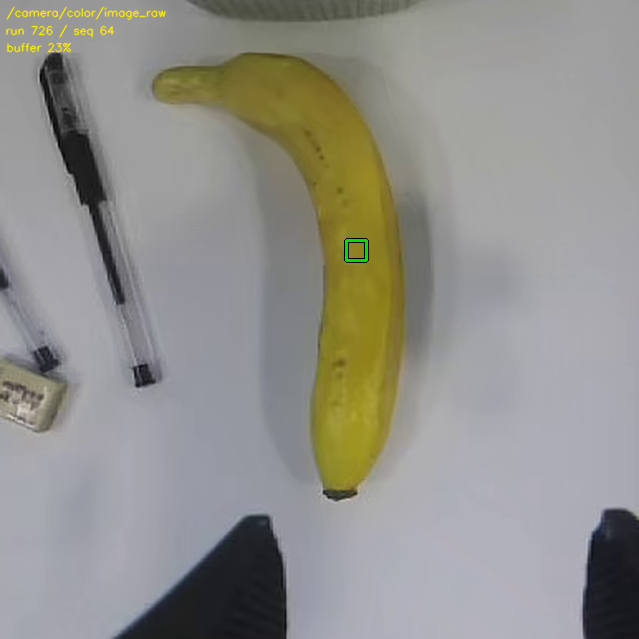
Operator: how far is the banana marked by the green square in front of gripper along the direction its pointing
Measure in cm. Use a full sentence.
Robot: For the fingertips to be even with the banana marked by the green square, the arm must advance 21.0 cm.
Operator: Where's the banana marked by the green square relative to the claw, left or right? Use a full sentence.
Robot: Measured against the claw, the banana marked by the green square lies left.
